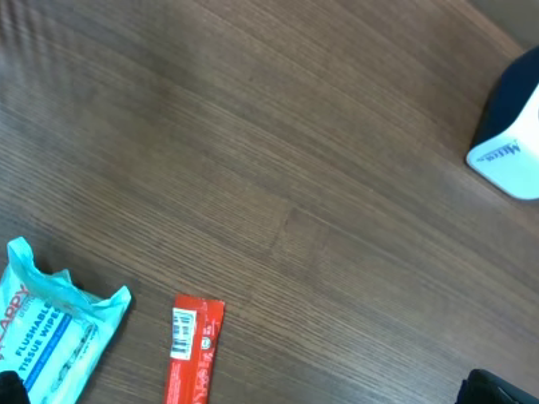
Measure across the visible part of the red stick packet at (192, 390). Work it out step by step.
Real size ≈ 2.7 cm
Endpoints: (167, 387), (207, 392)
Size in pixels = √((207 − 167)² + (392 − 387)²) = 40 px
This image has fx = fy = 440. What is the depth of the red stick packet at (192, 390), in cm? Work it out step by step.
Distance from the camera = focal length × real size / size in pixels = 440 × 2.7 / 40 = 29.7 cm
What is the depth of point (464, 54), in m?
0.417
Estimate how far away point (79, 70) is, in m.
0.294
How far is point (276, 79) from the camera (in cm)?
34.5
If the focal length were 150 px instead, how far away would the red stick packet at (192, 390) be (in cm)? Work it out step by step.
Distance from the camera = focal length × real size / size in pixels = 150 × 2.7 / 40 = 10.1 cm
